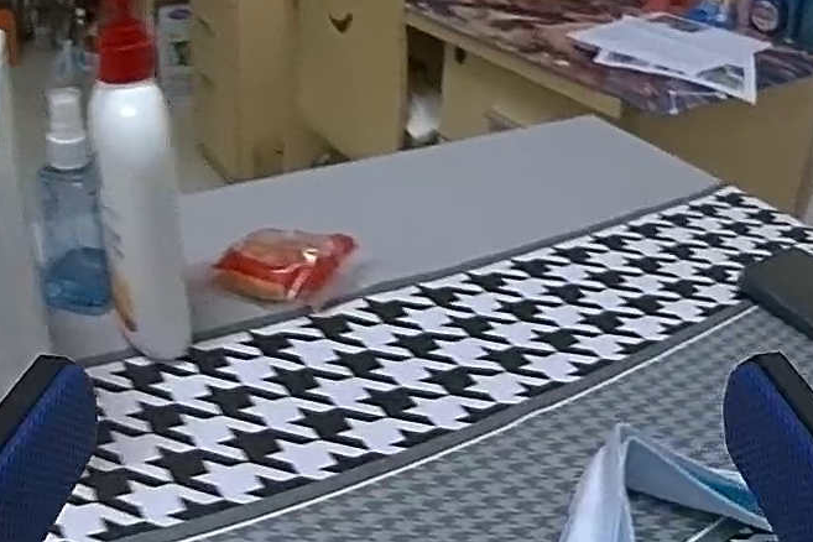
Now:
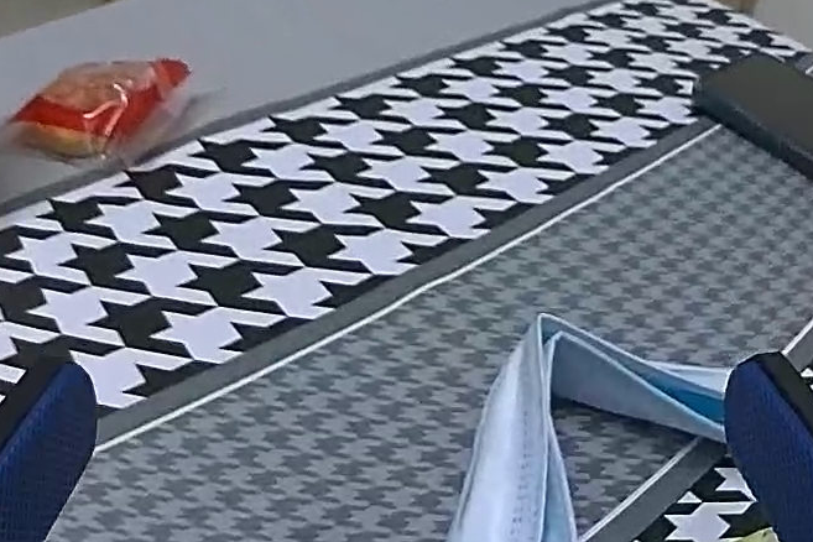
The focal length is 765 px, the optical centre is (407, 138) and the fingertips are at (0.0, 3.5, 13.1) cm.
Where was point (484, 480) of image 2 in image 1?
[578, 526]
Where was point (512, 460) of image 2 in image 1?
[597, 511]
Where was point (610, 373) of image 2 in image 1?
[666, 467]
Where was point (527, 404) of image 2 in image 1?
[608, 478]
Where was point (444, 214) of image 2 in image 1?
[548, 364]
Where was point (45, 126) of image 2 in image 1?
[243, 275]
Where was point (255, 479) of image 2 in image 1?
[418, 529]
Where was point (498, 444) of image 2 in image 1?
[587, 501]
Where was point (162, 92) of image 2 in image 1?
[339, 259]
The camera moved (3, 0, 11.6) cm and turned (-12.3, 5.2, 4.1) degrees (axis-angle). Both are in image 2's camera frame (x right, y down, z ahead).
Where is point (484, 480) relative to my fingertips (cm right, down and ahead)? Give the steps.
Same point in image 1: (578, 526)
Lens distortion: too large to triangulate
Depth by eye ≈ 17.9 cm
Right of the camera ≈ 1.9 cm
Down from the camera ≈ 8.7 cm
From the fingertips = (right, down, depth) - fingertips = (1.9, 8.7, 17.9) - (0.0, 3.5, 13.1) = (1.9, 5.2, 4.8) cm
Between the fingers? no
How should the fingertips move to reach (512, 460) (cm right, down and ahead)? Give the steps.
Same point in image 1: (597, 511)
Lens distortion: too large to triangulate
Depth by eye ≈ 17.9 cm
Right of the camera ≈ 2.6 cm
Down from the camera ≈ 8.1 cm
From the fingertips = (right, down, depth) - fingertips = (2.6, 8.1, 17.9) - (0.0, 3.5, 13.1) = (2.6, 4.6, 4.8) cm
Between the fingers? no
